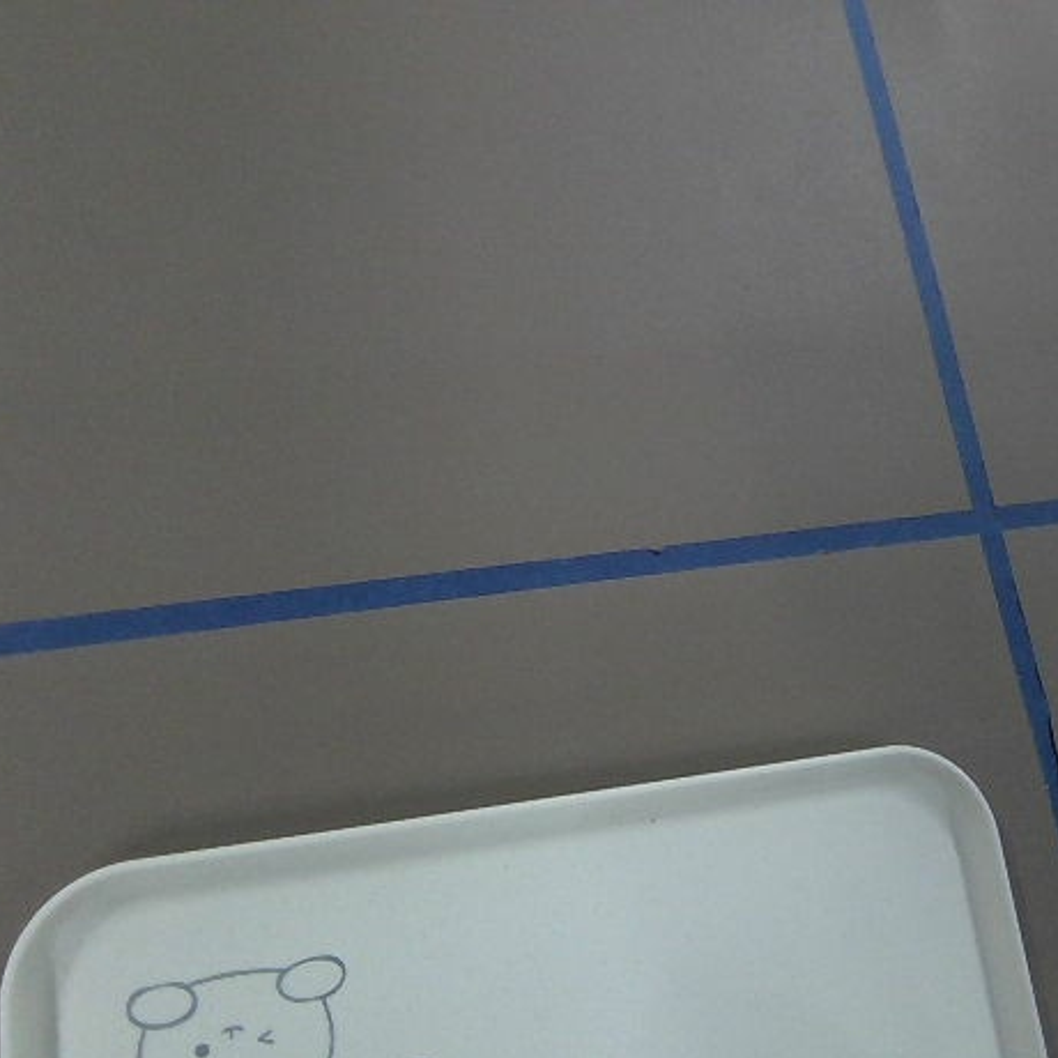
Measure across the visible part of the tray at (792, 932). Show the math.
Actual span ≈ 30.8 cm
Opposite edges: (28, 925), (1015, 925)
Apparent span = 1015 - 28 = 987 px
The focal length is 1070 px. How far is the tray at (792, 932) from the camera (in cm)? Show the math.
Distance from the camera = focal length · actual span / apparent span = 1070 · 30.8 / 987 = 33.4 cm
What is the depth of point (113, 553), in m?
0.339
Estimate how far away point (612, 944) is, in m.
0.342
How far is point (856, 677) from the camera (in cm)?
38.6
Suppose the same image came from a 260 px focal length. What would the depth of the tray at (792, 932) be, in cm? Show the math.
Distance from the camera = focal length · actual span / apparent span = 260 · 30.8 / 987 = 8.1 cm
